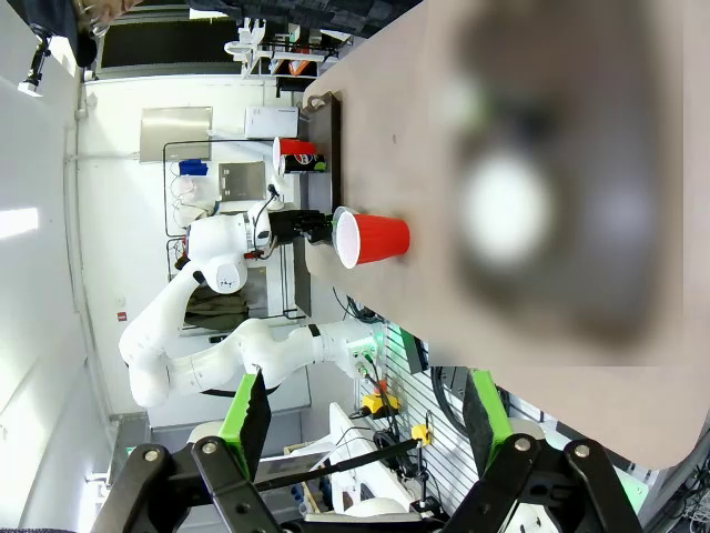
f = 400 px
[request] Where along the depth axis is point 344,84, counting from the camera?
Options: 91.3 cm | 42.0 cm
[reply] 91.3 cm
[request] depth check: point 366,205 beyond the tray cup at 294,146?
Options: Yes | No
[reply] No
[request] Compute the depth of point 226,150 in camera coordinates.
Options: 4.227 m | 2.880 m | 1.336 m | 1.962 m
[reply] 4.227 m
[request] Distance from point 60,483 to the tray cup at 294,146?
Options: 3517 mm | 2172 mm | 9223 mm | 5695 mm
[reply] 3517 mm
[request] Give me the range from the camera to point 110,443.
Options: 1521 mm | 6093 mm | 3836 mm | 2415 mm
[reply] 3836 mm
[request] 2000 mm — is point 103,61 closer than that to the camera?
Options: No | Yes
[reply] No
